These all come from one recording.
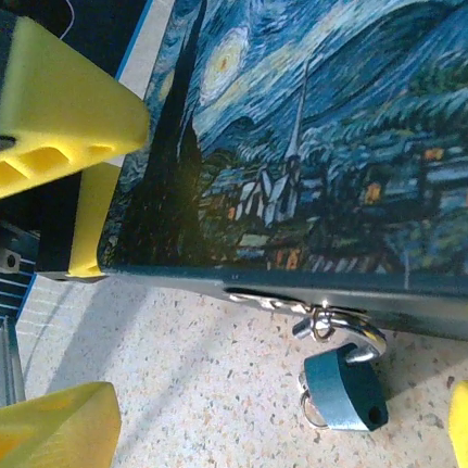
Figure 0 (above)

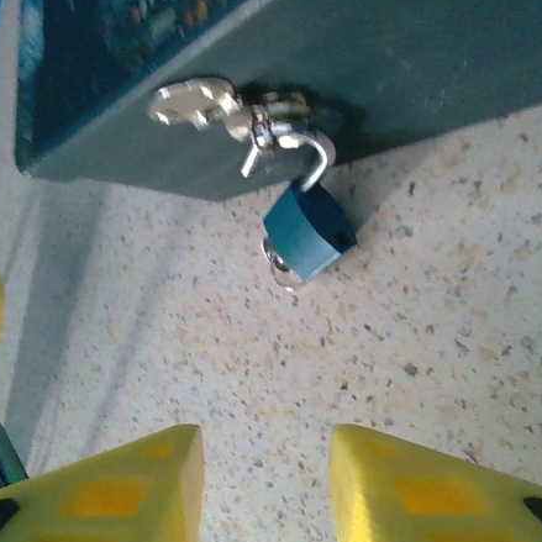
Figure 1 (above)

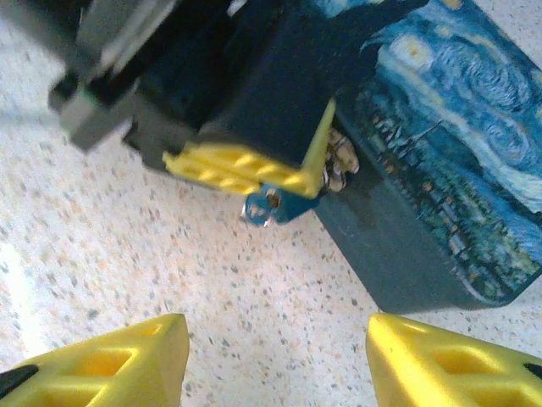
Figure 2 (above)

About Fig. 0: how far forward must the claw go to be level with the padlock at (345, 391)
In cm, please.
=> Approximately 2.1cm.
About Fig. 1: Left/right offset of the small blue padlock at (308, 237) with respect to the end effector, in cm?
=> About 1.2cm to the right, I think.
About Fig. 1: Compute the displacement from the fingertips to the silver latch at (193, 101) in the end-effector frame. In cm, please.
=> You'd move 1.4cm to the left, 6.0cm up and 3.1cm forward.
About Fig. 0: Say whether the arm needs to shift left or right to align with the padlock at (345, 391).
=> The answer is right.
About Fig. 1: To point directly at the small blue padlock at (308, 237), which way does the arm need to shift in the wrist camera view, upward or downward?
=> In the picture, up.
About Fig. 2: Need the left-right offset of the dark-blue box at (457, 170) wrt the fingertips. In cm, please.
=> 7.8cm to the right to line up with the dark-blue box at (457, 170).
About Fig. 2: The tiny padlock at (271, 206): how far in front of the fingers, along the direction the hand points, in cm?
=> 5.3cm ahead.
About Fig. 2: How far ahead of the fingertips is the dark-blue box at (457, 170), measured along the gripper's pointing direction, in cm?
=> Looks like 6.6cm.
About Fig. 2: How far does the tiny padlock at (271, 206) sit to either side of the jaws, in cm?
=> It's 0.2cm to the left.
